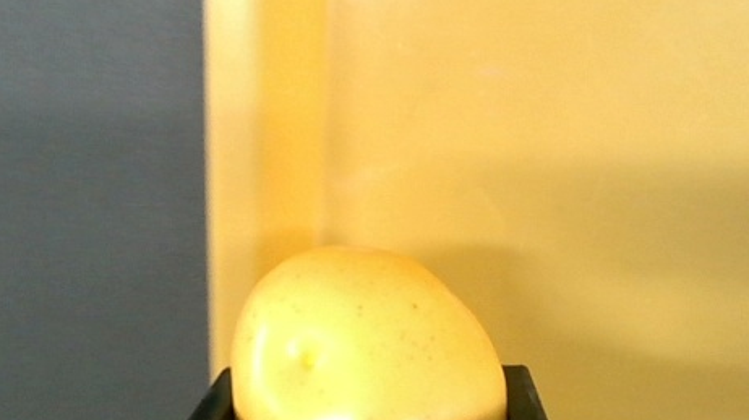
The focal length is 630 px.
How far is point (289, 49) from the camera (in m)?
0.168
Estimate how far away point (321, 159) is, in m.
0.185
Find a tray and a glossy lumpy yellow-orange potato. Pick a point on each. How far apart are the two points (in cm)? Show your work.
Tray: at (579, 49), depth: about 17.5 cm
Glossy lumpy yellow-orange potato: at (370, 385), depth: about 11.8 cm
Offset across the image: about 9.3 cm
Depth offset = 17.5 - 11.8 = 5.7 cm
Distance = sqrt(offset across the image^2 + depth offset^2) = sqrt(9.3^2 + 5.7^2) = 10.9 cm
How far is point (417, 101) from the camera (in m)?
0.182
